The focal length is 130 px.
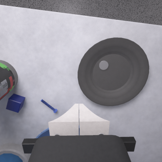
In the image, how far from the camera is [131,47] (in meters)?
0.24

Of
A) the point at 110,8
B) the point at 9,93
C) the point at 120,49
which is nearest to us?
the point at 120,49

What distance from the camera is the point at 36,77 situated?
0.882ft

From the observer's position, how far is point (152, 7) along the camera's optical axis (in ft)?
3.32

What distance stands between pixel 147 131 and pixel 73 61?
25.9 cm

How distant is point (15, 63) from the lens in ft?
0.84

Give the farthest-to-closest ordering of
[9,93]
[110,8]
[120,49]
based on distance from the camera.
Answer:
[110,8], [9,93], [120,49]

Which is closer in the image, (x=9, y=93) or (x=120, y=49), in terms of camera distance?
(x=120, y=49)

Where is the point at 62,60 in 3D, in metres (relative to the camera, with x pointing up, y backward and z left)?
(0.041, -0.258, 0.037)

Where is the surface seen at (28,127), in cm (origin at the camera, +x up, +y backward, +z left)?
(-11.3, -31.3, 12.8)

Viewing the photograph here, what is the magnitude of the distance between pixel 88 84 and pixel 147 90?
0.14 m

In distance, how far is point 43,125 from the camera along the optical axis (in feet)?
1.02

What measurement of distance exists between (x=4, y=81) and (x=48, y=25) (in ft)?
0.41

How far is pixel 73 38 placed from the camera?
0.24m

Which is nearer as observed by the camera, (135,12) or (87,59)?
(87,59)

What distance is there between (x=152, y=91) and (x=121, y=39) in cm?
14.3

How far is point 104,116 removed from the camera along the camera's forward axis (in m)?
0.31

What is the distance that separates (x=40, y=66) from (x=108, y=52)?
13.9 cm

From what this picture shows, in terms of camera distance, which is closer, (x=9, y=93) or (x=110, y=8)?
(x=9, y=93)

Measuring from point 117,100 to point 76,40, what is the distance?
15.1cm

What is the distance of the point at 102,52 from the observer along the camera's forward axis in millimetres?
245

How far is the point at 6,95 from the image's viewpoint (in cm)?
28.1

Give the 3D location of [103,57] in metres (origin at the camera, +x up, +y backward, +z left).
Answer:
(0.047, -0.254, -0.044)
